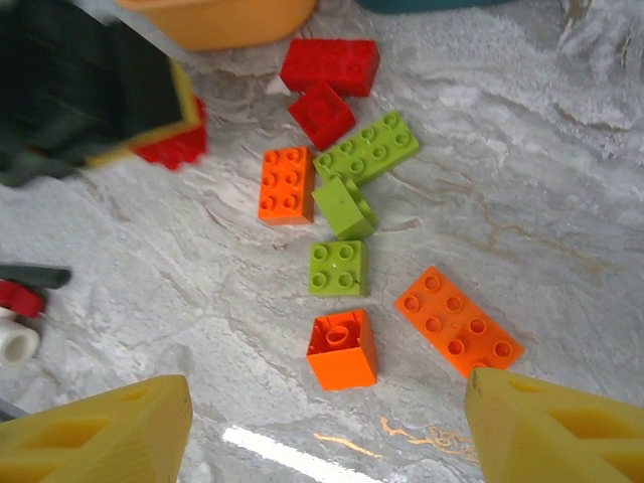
Q: Which way should the gripper drift, right or left, to steer clear of the orange tub @ (197, 24)?
A: Right
Q: To move the orange brick @ (441, 312) toward the middle of the image, do I slide it right or left?
A: Left
Q: If the image were displayed upside down on a monitor, which of the orange brick @ (441, 312) or the square green brick @ (345, 208) would a viewer see further up the screen?
A: The orange brick
